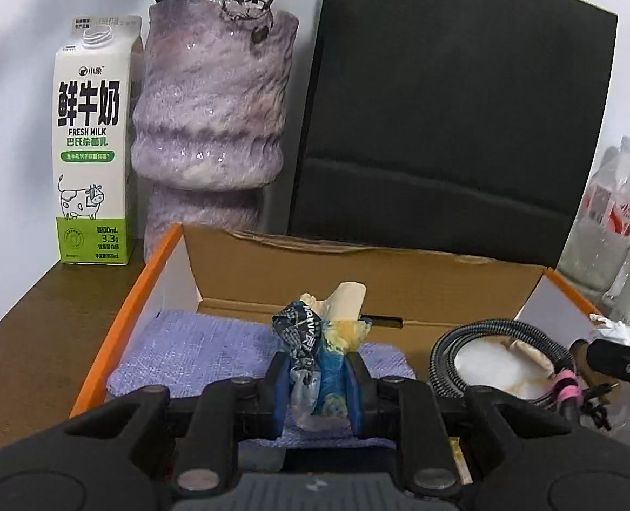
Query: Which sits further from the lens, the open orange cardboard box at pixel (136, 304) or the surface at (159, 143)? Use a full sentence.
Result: Of the surface at (159, 143) and the open orange cardboard box at pixel (136, 304), the one sitting further away is the surface at (159, 143).
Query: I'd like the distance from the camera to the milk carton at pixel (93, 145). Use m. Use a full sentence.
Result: Measured from the camera, the milk carton at pixel (93, 145) is 0.30 metres away.
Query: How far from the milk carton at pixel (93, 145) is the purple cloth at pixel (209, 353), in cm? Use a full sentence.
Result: The actual distance between the purple cloth at pixel (209, 353) and the milk carton at pixel (93, 145) is close to 23 centimetres.
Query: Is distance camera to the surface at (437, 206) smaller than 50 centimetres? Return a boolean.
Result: True
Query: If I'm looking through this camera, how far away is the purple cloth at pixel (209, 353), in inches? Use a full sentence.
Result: The purple cloth at pixel (209, 353) lies at roughly 7 inches from the camera.
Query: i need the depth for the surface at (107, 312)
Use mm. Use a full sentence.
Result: Looking through the camera, the surface at (107, 312) is about 293 millimetres away.
